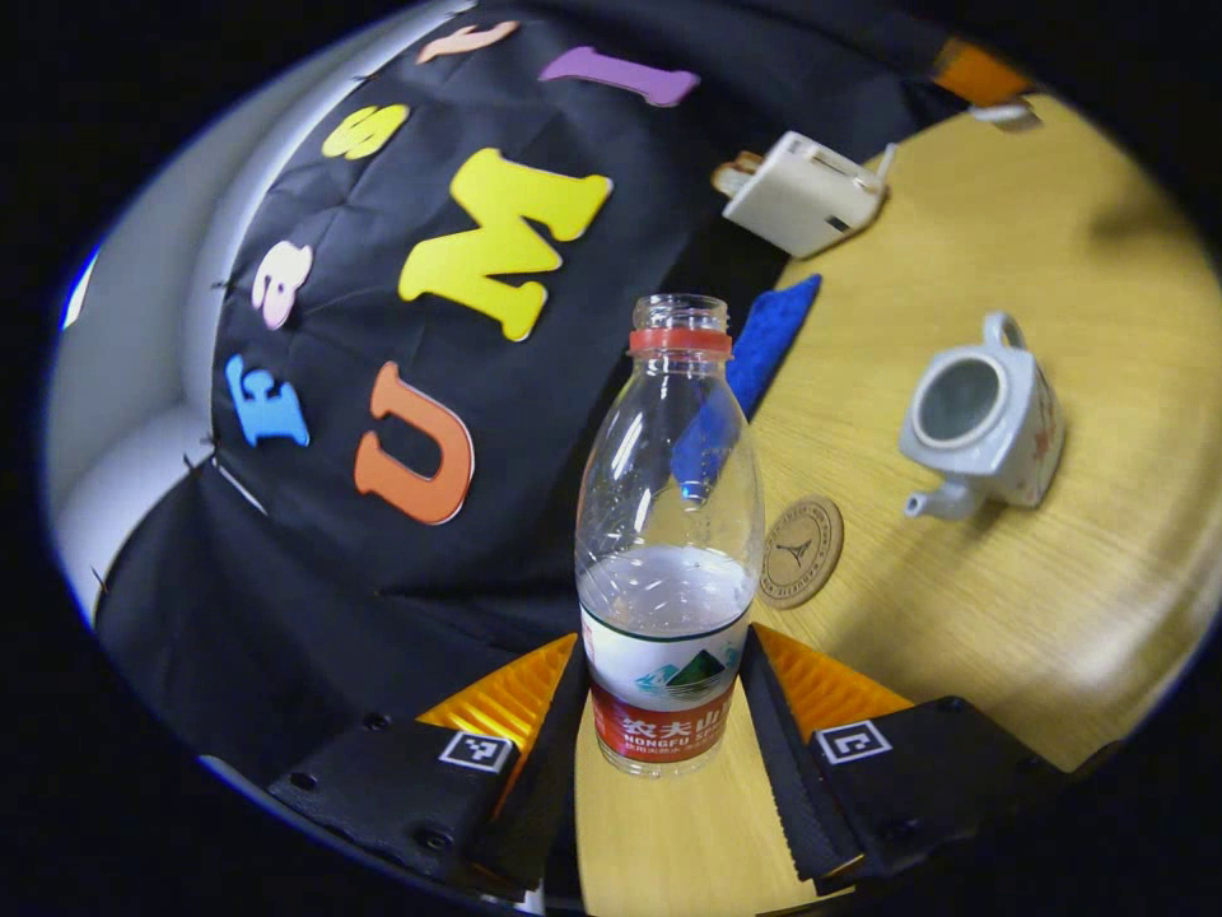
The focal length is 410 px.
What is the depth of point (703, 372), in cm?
10.9
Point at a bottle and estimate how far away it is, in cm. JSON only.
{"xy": [670, 535], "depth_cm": 10.1}
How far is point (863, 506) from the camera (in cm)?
24.3
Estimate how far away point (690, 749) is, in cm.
11.4
